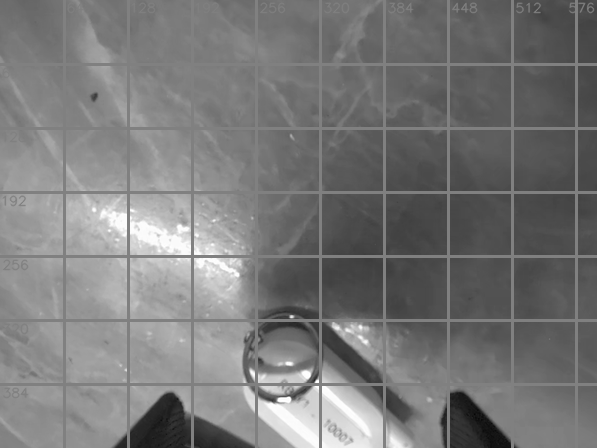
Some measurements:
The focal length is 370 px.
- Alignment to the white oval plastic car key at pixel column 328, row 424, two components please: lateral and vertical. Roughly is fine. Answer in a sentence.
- For the TCP to aim directly at the white oval plastic car key at pixel column 328, row 424, the required in-plane correction is 1 centimeter right and 2 centimeters down.
